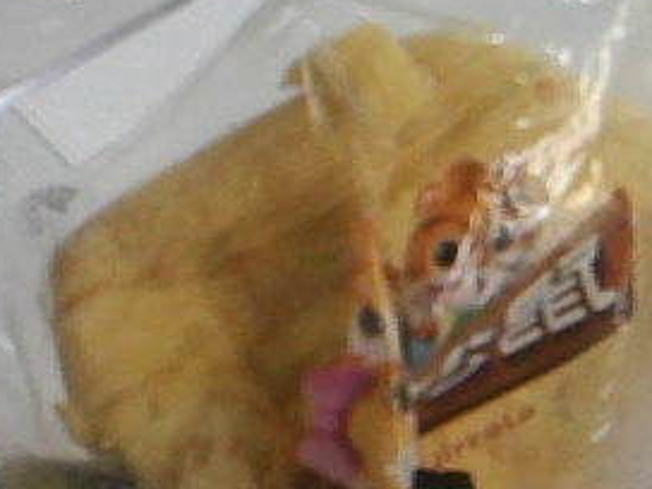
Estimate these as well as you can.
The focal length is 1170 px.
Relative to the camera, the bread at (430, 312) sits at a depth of 11.8 centimetres.
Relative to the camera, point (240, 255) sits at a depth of 11.6 centimetres.
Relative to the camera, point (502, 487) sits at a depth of 13.2 centimetres.
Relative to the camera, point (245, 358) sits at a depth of 10.7 centimetres.
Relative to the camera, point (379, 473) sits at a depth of 9.9 centimetres.
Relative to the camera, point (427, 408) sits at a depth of 12.1 centimetres.
